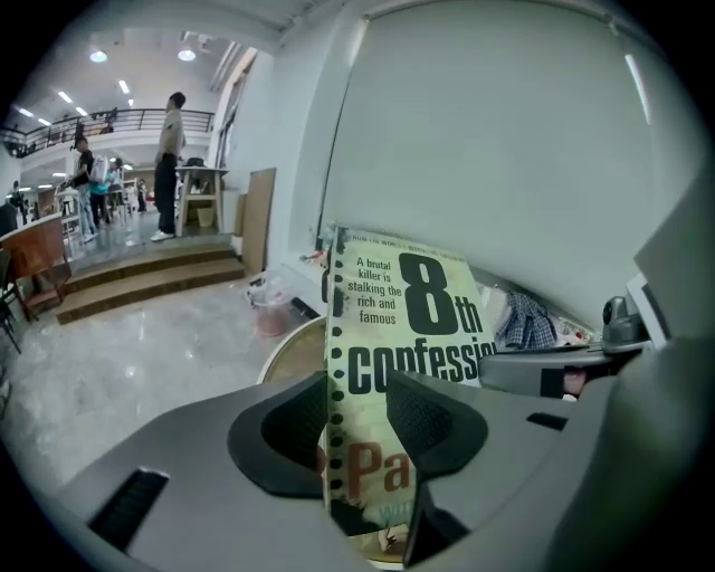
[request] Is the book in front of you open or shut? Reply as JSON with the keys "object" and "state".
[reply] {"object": "book", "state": "shut"}
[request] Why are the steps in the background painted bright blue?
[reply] They aren't blue; they're brown.
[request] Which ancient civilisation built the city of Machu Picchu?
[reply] Machu Picchu was built by the Inca civilisation in the 15th century.
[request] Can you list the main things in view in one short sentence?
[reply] I can see a book between gripper fingers, people standing in the background, wooden steps, a railing, ceiling lights and some checked fabric.
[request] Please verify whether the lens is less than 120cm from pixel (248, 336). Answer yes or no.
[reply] Yes.
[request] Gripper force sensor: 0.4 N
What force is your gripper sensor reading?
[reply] The gripper force sensor reads 0.4 N.
